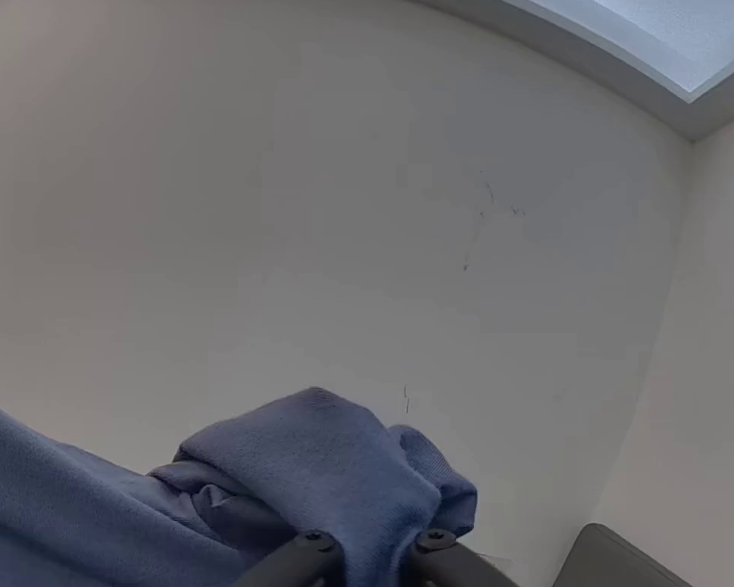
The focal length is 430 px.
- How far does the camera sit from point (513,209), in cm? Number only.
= 116.4
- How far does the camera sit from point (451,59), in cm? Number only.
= 122.6
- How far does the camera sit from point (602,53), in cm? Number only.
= 111.7
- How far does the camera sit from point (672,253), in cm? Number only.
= 116.9
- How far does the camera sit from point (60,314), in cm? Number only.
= 109.0
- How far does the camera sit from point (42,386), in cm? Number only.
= 106.1
